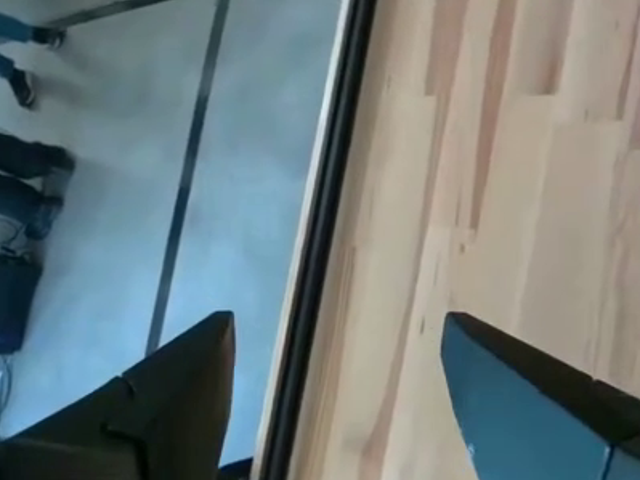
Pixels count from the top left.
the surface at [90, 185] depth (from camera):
7 ft
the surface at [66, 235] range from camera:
8 ft
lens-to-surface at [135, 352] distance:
6 ft
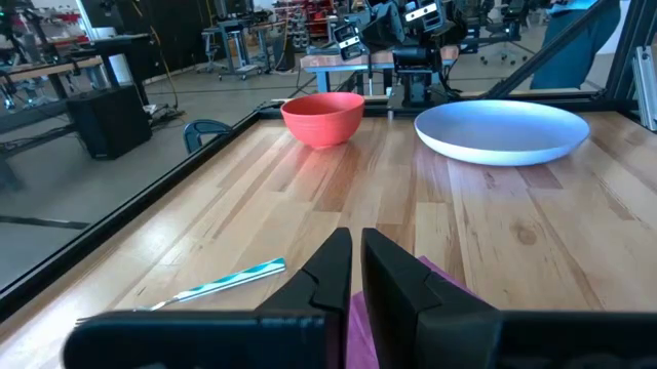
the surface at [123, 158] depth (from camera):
9 ft
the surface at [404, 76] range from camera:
2 ft
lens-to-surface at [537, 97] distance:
2 ft
